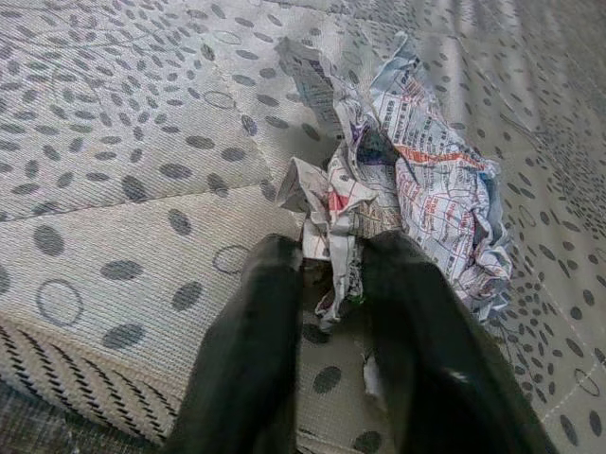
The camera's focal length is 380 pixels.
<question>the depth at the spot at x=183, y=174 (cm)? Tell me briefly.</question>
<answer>The depth is 11.2 centimeters.</answer>
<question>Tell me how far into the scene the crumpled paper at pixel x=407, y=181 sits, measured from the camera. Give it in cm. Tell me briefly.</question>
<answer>It's 12.6 centimeters away.</answer>
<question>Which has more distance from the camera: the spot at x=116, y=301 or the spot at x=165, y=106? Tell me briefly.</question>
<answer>The farther one is the spot at x=165, y=106.</answer>
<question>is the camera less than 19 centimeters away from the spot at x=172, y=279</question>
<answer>Yes.</answer>
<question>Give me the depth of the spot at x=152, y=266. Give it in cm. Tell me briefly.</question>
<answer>9.5 centimeters, roughly.</answer>
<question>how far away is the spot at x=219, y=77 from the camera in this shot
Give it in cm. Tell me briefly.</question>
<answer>I'd estimate 13.9 centimeters.</answer>
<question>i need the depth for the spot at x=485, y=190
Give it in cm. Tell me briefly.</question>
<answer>Maybe 12.7 centimeters.</answer>
